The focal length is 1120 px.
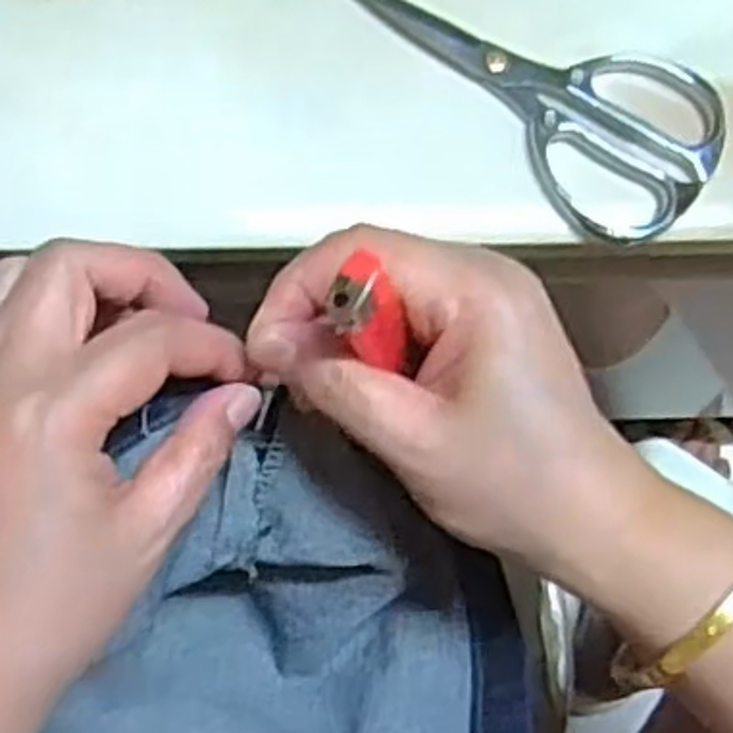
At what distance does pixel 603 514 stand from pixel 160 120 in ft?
0.918

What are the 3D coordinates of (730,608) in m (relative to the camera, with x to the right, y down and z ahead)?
(0.104, 0.070, 0.329)

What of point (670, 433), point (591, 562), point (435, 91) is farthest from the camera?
point (670, 433)

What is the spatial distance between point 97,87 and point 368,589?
25.5 centimetres

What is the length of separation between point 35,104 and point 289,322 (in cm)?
22.9

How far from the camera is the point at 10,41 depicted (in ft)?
1.630

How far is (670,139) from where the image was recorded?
0.511m

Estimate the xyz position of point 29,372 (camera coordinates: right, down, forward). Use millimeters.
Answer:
(-94, 2, 309)

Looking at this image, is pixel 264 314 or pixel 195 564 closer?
pixel 264 314

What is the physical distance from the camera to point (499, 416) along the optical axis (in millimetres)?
319

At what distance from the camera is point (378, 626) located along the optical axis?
0.435 metres

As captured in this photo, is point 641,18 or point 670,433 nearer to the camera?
point 641,18

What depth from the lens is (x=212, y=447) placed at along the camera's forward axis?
335 millimetres

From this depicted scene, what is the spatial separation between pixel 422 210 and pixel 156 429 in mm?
206

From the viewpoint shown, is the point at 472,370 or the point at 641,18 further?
the point at 641,18

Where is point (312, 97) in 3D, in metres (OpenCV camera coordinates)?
(-0.025, -0.121, 0.509)

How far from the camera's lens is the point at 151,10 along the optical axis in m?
0.508

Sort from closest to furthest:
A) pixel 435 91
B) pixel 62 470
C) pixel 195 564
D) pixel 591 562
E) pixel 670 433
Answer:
pixel 62 470
pixel 591 562
pixel 195 564
pixel 435 91
pixel 670 433

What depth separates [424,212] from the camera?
50.7 centimetres

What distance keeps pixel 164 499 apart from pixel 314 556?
81 mm

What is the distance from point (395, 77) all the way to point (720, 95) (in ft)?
0.476

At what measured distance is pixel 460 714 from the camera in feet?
1.276

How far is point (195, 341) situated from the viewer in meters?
0.326
